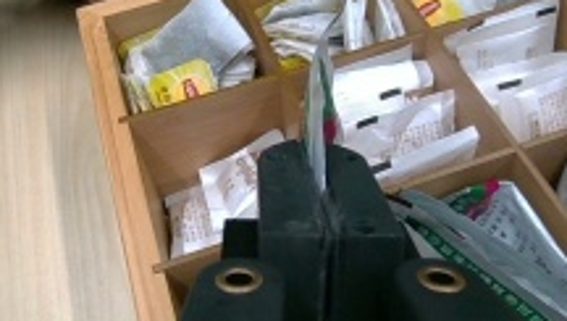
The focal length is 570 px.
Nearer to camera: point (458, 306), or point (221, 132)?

point (458, 306)

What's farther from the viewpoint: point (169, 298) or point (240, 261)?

point (169, 298)

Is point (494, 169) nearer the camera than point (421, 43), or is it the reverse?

point (494, 169)

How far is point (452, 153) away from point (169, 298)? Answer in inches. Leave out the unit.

4.6

